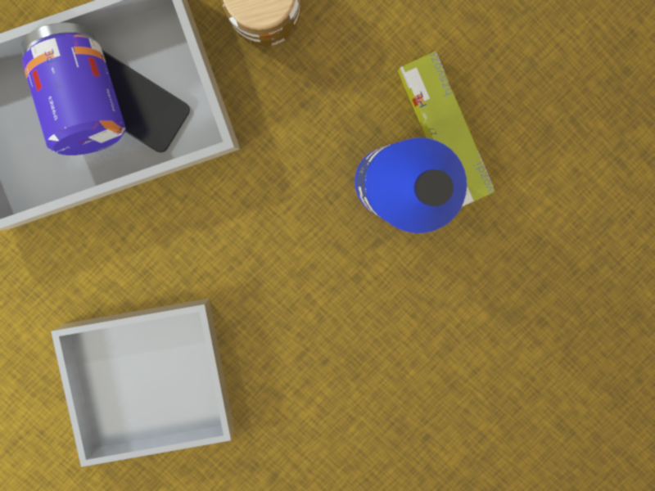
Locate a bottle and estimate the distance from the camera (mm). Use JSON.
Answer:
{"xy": [413, 184], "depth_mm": 584}

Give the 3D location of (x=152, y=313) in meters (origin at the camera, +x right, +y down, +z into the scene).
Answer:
(-0.211, 0.082, 0.843)

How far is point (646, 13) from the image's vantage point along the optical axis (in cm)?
86.2

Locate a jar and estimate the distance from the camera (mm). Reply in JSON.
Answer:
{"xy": [71, 89], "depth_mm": 746}

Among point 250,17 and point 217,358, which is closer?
point 250,17

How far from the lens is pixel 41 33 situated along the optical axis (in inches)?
29.79

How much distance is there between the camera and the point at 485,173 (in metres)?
0.840

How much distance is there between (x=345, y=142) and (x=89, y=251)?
0.347 metres

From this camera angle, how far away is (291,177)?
0.871 meters

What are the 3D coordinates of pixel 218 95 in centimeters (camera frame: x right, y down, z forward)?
(-12.8, -17.6, 81.8)

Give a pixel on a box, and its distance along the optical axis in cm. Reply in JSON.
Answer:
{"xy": [444, 119], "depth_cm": 83.2}

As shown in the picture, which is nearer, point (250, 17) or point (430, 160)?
point (430, 160)

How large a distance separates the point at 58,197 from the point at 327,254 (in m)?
0.340

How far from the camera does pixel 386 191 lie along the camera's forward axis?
2.043 ft

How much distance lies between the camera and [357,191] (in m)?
0.850

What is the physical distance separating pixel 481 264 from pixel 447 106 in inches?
8.10

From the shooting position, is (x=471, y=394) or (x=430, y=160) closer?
(x=430, y=160)

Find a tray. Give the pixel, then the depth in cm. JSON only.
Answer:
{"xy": [143, 382], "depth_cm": 89.0}

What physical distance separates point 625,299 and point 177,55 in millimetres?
643

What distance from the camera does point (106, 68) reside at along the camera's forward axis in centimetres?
79.0

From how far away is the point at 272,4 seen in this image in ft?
2.455
